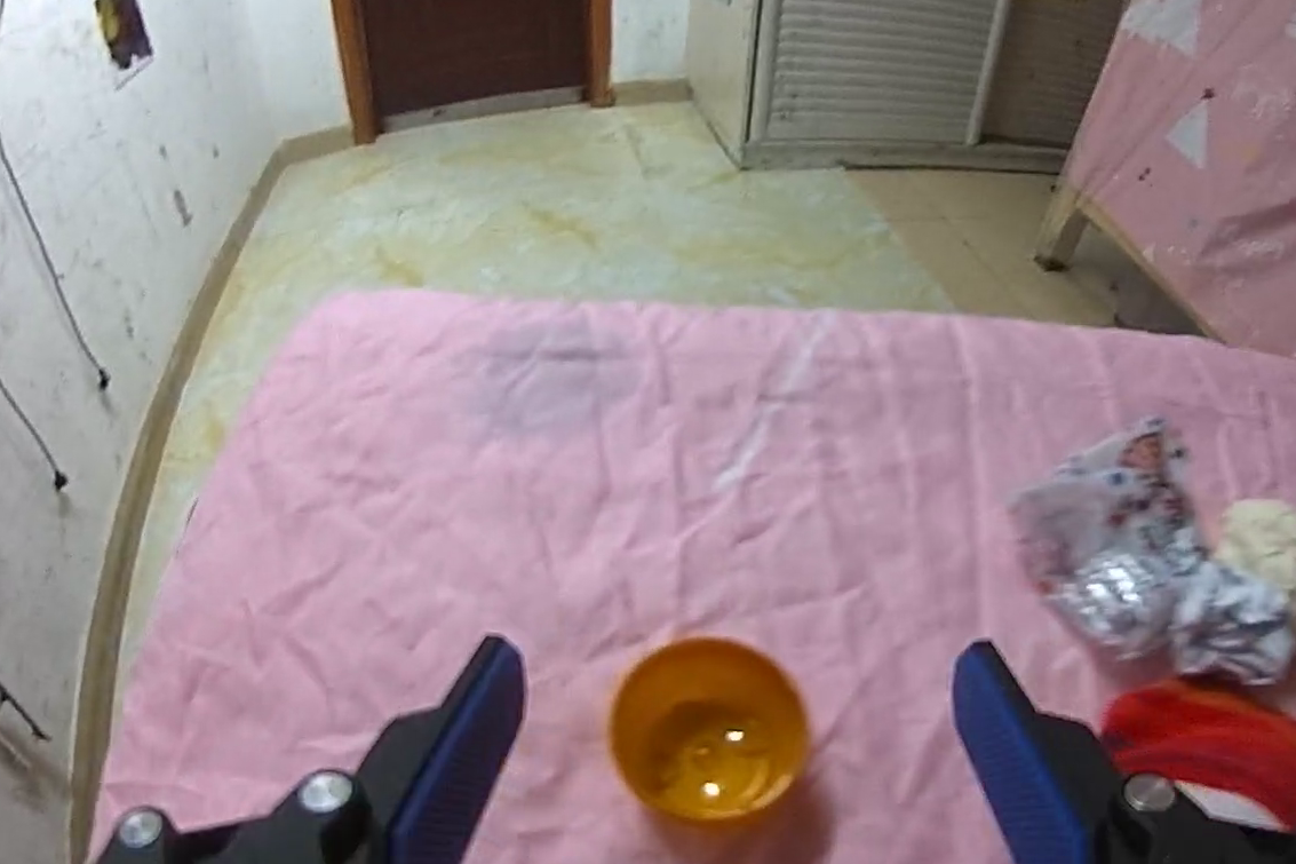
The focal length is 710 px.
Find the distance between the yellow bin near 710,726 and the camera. ~157 mm
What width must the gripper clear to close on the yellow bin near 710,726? ~41 mm
